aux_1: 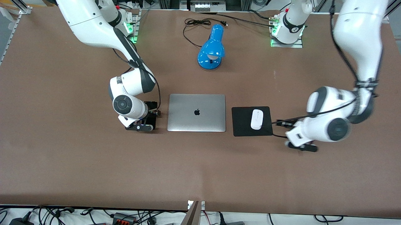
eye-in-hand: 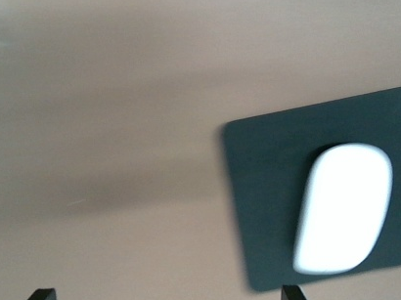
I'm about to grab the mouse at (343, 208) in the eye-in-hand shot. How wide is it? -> about 0.06 m
